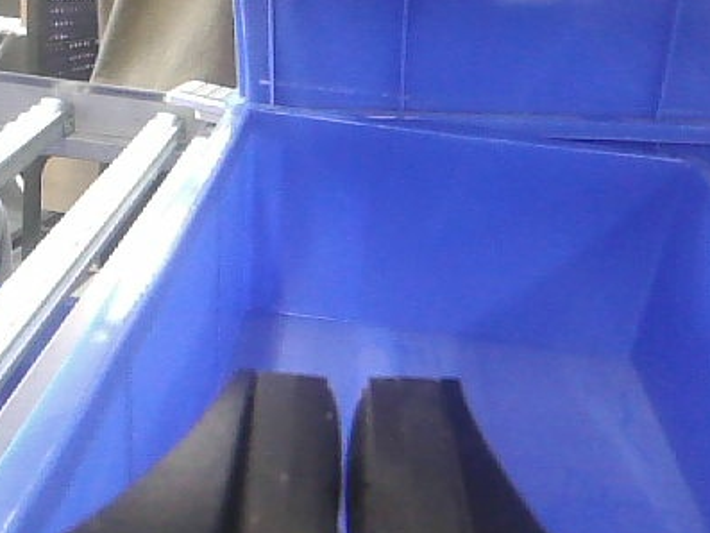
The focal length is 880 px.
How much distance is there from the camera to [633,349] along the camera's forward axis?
69.2cm

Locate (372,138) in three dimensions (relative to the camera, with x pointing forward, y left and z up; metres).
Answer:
(0.643, -0.013, 0.094)

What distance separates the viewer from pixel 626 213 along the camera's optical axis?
2.156 ft

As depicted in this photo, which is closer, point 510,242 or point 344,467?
point 344,467

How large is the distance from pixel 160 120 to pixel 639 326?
2.073 ft

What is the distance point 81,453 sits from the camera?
30.5 centimetres

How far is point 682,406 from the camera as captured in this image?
595 mm

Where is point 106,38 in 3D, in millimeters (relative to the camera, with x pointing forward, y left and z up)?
(1398, 400, 368)

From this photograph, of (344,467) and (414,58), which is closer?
(344,467)

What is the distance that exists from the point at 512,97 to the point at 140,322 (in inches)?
15.20

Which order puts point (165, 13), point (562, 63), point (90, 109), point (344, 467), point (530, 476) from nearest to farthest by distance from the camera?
point (344, 467) < point (530, 476) < point (562, 63) < point (90, 109) < point (165, 13)

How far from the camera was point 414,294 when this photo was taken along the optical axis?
689mm

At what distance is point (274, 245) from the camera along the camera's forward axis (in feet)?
2.192

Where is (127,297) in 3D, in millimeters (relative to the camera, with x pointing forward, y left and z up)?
(378, 98, -14)

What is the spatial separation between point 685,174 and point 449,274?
0.604 feet

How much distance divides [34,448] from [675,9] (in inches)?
20.72

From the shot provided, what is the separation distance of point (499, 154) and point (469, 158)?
2.2 cm

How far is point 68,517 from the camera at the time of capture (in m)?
0.296

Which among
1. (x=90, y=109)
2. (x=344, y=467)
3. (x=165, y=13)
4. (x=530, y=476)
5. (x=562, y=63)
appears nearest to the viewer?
(x=344, y=467)

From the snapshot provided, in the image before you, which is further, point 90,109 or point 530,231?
point 90,109

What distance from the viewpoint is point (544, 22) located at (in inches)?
24.87

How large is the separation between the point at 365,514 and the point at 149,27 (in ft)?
4.488

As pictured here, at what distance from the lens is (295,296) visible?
69.1 cm
